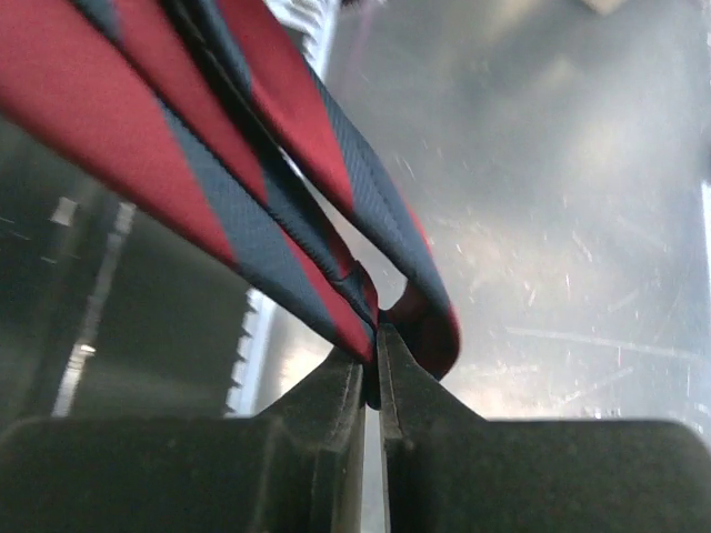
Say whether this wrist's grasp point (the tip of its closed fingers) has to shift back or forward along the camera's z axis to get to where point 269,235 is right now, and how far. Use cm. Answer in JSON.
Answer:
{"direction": "back", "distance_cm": 6.1}

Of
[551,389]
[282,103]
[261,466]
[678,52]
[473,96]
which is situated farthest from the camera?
[678,52]

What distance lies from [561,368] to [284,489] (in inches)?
10.79

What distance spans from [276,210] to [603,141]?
1.097ft

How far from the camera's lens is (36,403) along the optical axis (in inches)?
6.92

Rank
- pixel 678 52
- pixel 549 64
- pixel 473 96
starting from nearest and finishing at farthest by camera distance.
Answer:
pixel 473 96, pixel 549 64, pixel 678 52

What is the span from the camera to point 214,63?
81 millimetres

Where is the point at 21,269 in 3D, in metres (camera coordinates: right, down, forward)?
(-0.125, 0.001, 0.185)

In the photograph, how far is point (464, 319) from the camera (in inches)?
10.13

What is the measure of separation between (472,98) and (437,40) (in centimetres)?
4.3

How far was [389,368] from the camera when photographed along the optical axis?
0.337 feet

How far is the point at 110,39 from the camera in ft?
0.229

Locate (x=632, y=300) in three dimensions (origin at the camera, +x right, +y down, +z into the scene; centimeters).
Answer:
(19.0, 2.3, 31.5)

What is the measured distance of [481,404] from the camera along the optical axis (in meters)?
0.248

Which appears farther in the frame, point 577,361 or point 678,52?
point 678,52

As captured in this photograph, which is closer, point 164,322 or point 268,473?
point 268,473

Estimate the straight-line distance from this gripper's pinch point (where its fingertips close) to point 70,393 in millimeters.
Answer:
118

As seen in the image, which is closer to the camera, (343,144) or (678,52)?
(343,144)

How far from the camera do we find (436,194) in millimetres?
273

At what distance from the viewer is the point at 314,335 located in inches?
8.83

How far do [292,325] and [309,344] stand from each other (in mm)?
12

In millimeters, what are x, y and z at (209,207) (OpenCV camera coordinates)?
(-24, -10, 79)

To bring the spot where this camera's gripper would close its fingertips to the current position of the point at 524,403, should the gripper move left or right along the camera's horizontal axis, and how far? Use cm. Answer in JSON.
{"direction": "right", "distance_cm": 8.8}

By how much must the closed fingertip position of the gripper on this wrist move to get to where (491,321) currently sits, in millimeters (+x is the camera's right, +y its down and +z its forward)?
(71, 11, 115)

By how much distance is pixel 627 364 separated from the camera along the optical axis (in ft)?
0.982

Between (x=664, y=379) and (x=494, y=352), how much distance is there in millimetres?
145
